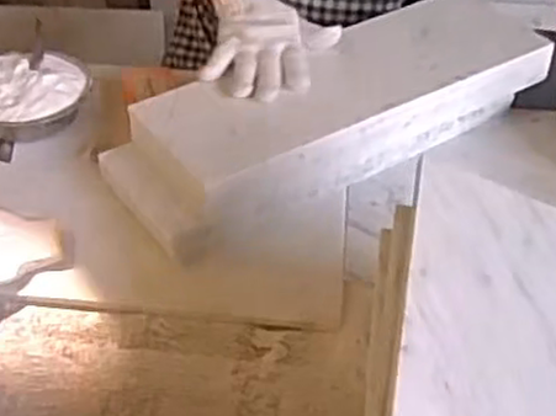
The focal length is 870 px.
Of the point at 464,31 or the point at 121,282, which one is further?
the point at 464,31

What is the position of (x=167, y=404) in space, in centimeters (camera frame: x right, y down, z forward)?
(-9.5, 16.9, 73.4)

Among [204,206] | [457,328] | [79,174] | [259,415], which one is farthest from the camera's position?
[79,174]

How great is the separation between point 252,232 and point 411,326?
351 millimetres

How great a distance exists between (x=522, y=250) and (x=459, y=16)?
463mm

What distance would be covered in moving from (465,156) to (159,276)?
37.0 cm

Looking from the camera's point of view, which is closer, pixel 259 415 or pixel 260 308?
pixel 259 415

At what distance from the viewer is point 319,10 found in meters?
1.198

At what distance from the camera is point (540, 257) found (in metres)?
0.619

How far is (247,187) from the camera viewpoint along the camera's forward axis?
83.0cm

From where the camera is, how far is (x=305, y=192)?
35.14 inches

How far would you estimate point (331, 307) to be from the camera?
0.815 meters

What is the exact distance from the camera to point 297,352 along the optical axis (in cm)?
77.7

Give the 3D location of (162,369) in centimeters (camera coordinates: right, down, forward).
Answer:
(-10.3, 14.4, 76.2)

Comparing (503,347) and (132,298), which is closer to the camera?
(503,347)

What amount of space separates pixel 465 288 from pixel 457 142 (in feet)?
1.528

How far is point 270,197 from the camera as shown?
859 millimetres

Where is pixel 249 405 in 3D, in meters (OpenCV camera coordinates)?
(-0.024, 0.169, 0.736)

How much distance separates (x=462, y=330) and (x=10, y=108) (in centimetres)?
60.2

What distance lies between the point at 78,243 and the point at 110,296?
0.235 feet

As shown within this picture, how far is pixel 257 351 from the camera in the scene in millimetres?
779

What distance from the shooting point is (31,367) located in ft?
2.486

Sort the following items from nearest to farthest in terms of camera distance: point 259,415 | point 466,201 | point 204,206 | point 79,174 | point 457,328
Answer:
point 457,328
point 466,201
point 259,415
point 204,206
point 79,174
